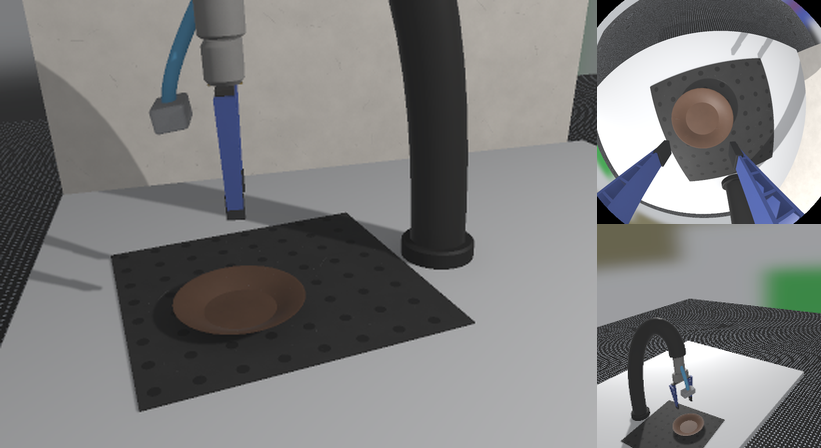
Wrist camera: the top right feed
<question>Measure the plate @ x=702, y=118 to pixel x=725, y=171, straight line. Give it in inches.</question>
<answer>approx 7.7 in</answer>
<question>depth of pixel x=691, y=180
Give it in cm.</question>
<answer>Close to 24.2 cm.</answer>
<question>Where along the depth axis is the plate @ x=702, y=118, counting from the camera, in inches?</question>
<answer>The plate @ x=702, y=118 sits about 8.0 in away.</answer>
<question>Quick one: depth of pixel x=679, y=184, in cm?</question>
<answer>The depth is 24.9 cm.</answer>
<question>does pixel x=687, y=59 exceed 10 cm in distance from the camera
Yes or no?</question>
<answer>Yes.</answer>
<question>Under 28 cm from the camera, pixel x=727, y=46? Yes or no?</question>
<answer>Yes.</answer>
